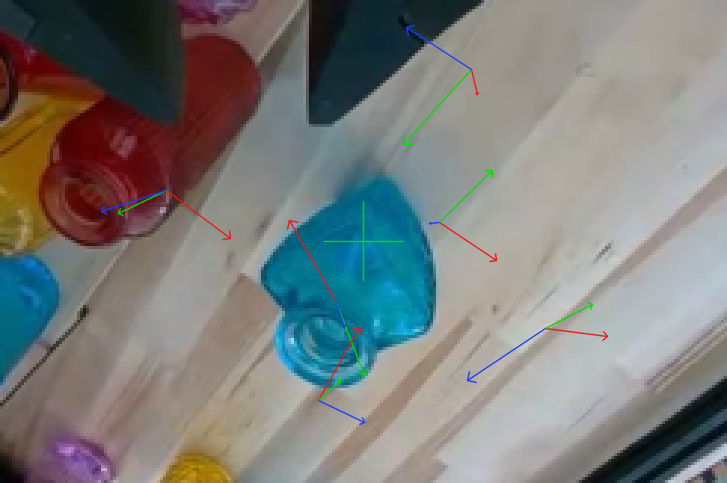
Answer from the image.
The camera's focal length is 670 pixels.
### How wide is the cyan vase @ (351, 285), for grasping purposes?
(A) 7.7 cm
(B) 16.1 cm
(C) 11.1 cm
(A)

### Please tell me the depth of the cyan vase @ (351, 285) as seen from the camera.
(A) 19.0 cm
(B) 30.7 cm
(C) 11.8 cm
(B)

